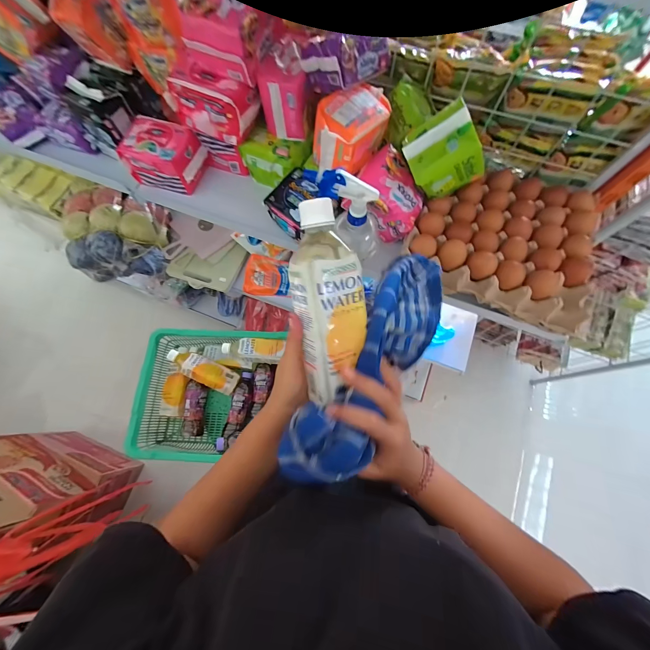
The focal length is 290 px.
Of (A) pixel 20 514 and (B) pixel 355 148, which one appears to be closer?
(B) pixel 355 148

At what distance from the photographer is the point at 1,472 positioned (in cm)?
81.8

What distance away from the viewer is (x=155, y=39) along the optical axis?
1.566 feet

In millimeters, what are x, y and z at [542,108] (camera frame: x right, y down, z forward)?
(350, -348, 463)

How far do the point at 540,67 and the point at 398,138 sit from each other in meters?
0.22

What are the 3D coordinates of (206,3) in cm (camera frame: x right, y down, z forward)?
(-16.2, -43.7, 39.1)

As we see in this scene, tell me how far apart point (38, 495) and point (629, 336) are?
1817mm

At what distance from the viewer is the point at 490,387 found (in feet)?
4.33

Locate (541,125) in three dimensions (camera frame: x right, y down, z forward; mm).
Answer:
(367, -338, 488)

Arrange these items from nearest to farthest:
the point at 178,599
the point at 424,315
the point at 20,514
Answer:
the point at 178,599, the point at 424,315, the point at 20,514

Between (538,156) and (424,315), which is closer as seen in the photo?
(424,315)

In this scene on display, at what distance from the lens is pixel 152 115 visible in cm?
60.2

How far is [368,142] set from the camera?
1.463 ft

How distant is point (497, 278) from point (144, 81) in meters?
0.75

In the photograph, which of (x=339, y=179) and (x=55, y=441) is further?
(x=55, y=441)

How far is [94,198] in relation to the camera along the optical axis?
0.87 m

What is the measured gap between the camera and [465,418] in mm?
1331

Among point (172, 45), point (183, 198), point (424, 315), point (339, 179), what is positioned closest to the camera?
point (424, 315)

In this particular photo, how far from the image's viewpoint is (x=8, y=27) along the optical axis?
0.52 meters

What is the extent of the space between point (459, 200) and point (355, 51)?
0.901 feet

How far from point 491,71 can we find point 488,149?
0.13 m

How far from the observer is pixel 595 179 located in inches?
20.55

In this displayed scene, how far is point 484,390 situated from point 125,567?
1.42 metres
